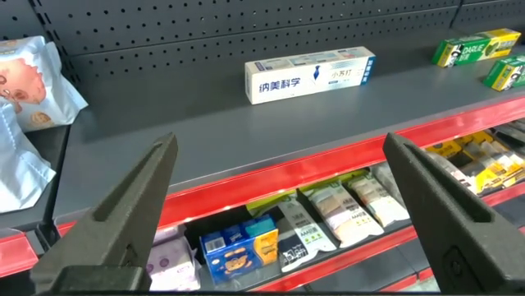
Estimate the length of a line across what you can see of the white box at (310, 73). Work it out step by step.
True size ≈ 6.7 cm
Endpoints: (307, 53), (313, 93)
Size in pixels = √((313 − 307)² + (93 − 53)²) = 40 px
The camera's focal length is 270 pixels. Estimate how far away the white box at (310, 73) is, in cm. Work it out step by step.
Depth = focal length × true size ÷ size in pixels = 270 × 6.7 ÷ 40 = 45.2 cm
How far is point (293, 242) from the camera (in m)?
0.674
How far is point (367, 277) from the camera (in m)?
1.036
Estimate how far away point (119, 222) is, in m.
0.076
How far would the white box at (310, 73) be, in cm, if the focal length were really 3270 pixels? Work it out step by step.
Depth = focal length × true size ÷ size in pixels = 3270 × 6.7 ÷ 40 = 547.7 cm
